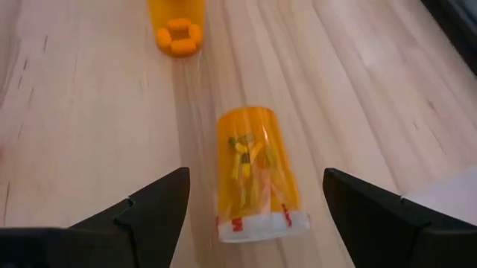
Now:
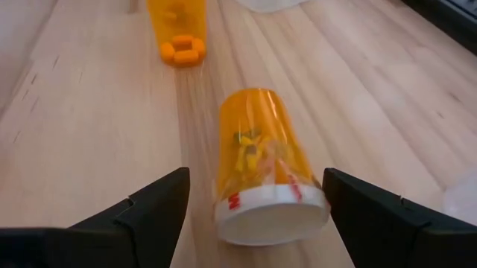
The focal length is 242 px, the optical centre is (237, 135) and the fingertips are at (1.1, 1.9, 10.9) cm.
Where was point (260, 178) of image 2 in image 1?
[258, 205]
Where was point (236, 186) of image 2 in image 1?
[238, 209]
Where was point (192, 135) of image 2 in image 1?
[190, 134]
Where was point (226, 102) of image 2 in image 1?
[225, 115]
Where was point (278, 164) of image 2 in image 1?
[273, 192]
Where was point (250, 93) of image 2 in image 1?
[249, 110]
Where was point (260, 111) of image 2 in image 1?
[257, 126]
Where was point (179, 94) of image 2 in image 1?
[177, 89]
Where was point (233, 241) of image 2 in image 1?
[232, 241]
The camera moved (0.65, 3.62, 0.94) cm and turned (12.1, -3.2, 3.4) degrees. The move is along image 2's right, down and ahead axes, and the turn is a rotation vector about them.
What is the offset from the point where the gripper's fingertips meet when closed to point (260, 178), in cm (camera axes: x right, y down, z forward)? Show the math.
In image 1: (258, 205)
Lens distortion: small
With the camera's turn undone = (258, 205) rotated by (-12.1, 3.2, -3.4) degrees = (280, 264)
Disparity in y = 264 − 178 = 86 px
Pixels from centre = 264 − 135 = 129 px
Depth = (focal length × move down − pixels from centre × move ahead) / disparity = (242 × 3.62 − 129 × 0.94) / 86 = (876.04 − 121.26) / 86 = 754.78 / 86 = 8.8 cm
Right of the camera = (x − centre x) × depth / focal length = (260 − 237) × 8.8 / 242 = 0.8 cm
Down from the camera = (y − centre y) × depth / focal length = (178 − 135) × 8.8 / 242 = 1.6 cm
Offset = (right, down, depth) − fingertips = (0.8, 1.6, 8.8) − (1.1, 1.9, 10.9) = (-0.3, -0.3, -2.1) cm
Is that point where the fingertips would close? maybe
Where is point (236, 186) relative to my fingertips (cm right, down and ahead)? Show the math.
In image 1: (238, 209)
Lens distortion: small
With the camera's turn undone = (238, 209) rotated by (-12.1, 3.2, -3.4) degrees = (259, 269)
Disparity in y = 269 − 186 = 83 px
Pixels from centre = 269 − 135 = 134 px
Depth = (focal length × move down − pixels from centre × move ahead) / disparity = (242 × 3.62 − 134 × 0.94) / 83 = (876.04 − 125.96) / 83 = 750.08 / 83 = 9.0 cm
Right of the camera = (x − centre x) × depth / focal length = (236 − 237) × 9.0 / 242 = 0.0 cm
Down from the camera = (y − centre y) × depth / focal length = (186 − 135) × 9.0 / 242 = 1.9 cm
Offset = (right, down, depth) − fingertips = (0.0, 1.9, 9.0) − (1.1, 1.9, 10.9) = (-1.1, 0.0, -1.9) cm
Is that point where the fingertips would close? yes
